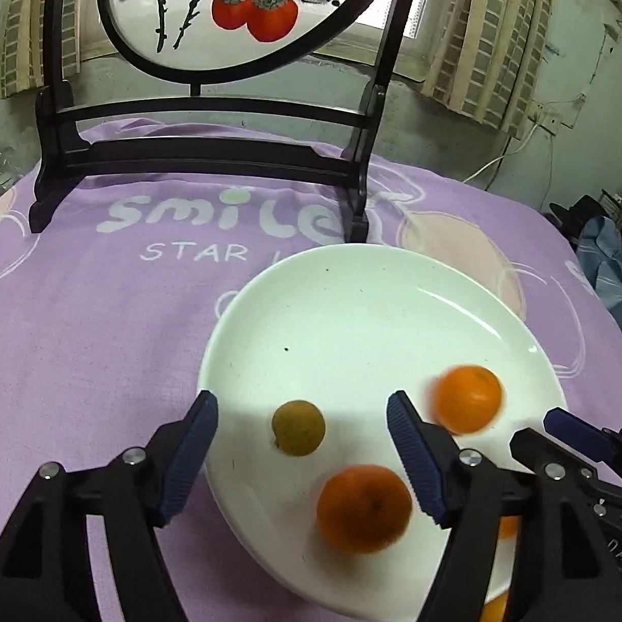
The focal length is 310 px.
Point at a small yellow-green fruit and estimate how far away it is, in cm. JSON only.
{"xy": [298, 428], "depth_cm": 14.4}
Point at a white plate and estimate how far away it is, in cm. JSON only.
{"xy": [351, 306], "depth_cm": 22.6}
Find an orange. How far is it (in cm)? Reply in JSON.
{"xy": [364, 507], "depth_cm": 11.1}
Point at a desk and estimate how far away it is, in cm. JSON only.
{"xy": [46, 346], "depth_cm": 16.1}
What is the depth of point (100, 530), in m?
0.107
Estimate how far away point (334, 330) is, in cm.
21.3
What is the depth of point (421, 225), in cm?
31.4
